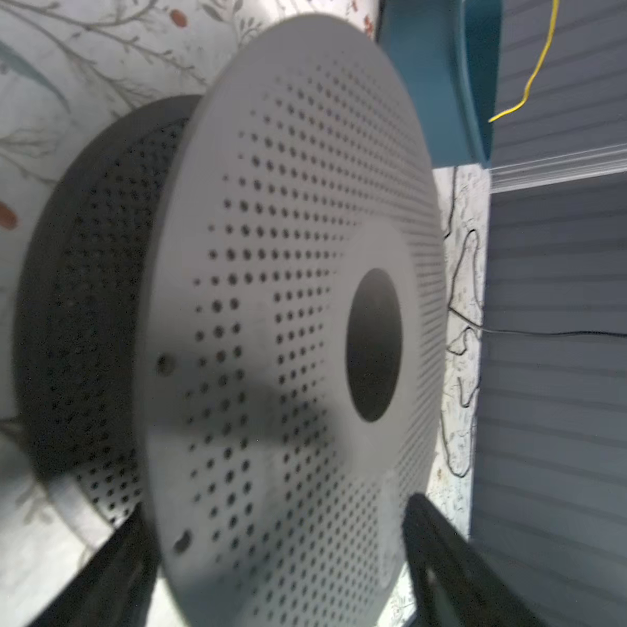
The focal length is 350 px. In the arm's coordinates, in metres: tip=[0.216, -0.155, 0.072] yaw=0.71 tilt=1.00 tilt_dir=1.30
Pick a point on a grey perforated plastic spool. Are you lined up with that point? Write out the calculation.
Grey perforated plastic spool: at (78, 297)
Going straight down, the gripper lands at: (279, 517)
Offset right in the picture ≈ -0.028 m
Offset up in the picture ≈ 0.056 m
Picture right, in the arm's axes = (cos(yaw), sin(yaw)) = (cos(0.71), sin(0.71)) = (0.758, 0.652)
Picture up, in the arm's axes = (-sin(yaw), cos(yaw)) = (-0.652, 0.758)
Move = offset right × picture right + offset up × picture up = -0.028 × (0.758, 0.652) + 0.056 × (-0.652, 0.758) = (-0.058, 0.024) m
Goal = tip + move = (0.216, -0.155) + (-0.058, 0.024) = (0.158, -0.131) m
Distance to move = √((-0.058)² + 0.024²) = 0.063 m
Lined up (within 0.02 m)? 0.063 ≥ 0.02, so no
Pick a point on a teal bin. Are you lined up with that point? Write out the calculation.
Teal bin: at (437, 37)
Going straight down, the gripper lands at: (279, 517)
Offset right in the picture ≈ 0.179 m
Offset up in the picture ≈ 0.231 m
Picture right, in the arm's axes = (cos(yaw), sin(yaw)) = (cos(0.71), sin(0.71)) = (0.758, 0.652)
Picture up, in the arm's axes = (-sin(yaw), cos(yaw)) = (-0.652, 0.758)
Move = offset right × picture right + offset up × picture up = 0.179 × (0.758, 0.652) + 0.231 × (-0.652, 0.758) = (-0.015, 0.292) m
Goal = tip + move = (0.216, -0.155) + (-0.015, 0.292) = (0.201, 0.137) m
Distance to move = √((-0.015)² + 0.292²) = 0.292 m
Lined up (within 0.02 m)? 0.292 ≥ 0.02, so no
